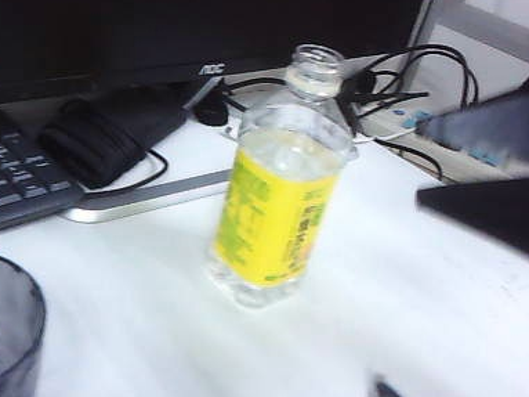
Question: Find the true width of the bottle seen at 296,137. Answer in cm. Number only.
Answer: 5.9

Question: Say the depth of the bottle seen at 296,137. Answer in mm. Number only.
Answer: 350

